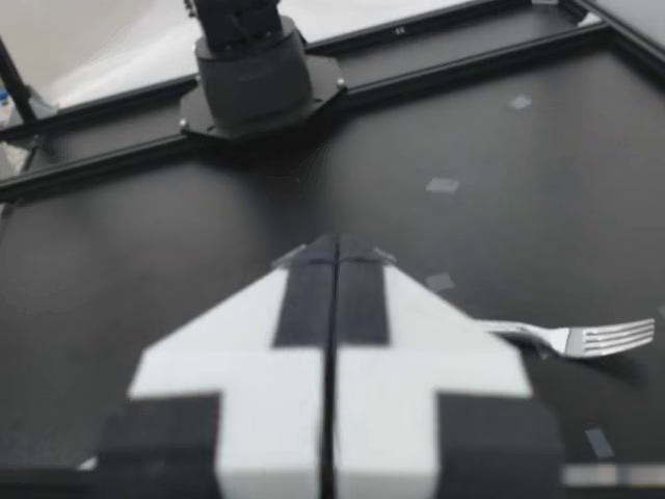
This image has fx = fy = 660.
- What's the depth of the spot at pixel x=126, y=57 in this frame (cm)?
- 103.4 centimeters, roughly.
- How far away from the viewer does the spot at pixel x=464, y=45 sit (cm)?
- Estimated at 88.4 centimeters.
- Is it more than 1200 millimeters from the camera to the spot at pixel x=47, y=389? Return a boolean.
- False
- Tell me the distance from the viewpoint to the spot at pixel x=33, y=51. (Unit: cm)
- 94.4 centimeters from the camera.
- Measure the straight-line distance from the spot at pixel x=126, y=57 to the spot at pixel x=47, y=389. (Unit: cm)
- Best guess: 66.9 centimeters.
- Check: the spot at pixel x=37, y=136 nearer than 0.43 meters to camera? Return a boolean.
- False
